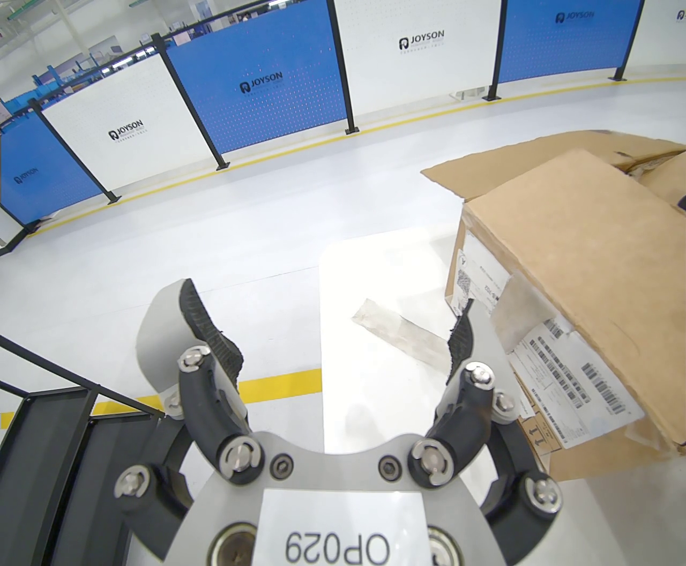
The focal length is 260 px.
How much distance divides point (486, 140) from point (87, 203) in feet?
14.047

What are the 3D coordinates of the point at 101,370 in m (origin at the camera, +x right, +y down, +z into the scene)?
(-1.209, 0.422, 1.269)

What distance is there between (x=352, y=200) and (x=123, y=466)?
180.4cm

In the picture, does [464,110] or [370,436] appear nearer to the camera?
[370,436]

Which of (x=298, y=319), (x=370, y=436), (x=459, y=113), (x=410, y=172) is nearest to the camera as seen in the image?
(x=370, y=436)

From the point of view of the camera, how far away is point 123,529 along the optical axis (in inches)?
29.98

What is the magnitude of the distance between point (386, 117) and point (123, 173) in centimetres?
289.6

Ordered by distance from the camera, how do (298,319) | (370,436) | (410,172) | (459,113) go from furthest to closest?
1. (459,113)
2. (410,172)
3. (298,319)
4. (370,436)

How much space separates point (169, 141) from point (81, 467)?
282.0 centimetres

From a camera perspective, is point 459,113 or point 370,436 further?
point 459,113

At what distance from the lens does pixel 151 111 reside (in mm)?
2305

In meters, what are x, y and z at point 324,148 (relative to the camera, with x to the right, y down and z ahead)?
(-0.086, -1.391, 2.503)

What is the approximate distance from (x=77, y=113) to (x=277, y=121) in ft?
6.246

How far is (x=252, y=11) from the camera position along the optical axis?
1.899 metres

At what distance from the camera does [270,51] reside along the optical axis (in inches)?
82.58

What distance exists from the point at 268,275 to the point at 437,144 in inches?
70.66

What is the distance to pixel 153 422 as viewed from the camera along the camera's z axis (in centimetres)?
98.8

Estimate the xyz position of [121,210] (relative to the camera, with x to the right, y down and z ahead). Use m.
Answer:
(-2.164, -0.807, 2.518)

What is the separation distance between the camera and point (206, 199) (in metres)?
2.259

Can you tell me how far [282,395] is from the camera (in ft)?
3.291

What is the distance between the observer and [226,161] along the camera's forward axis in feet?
9.075

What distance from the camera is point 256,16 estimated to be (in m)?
1.917

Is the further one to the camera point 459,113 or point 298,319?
point 459,113
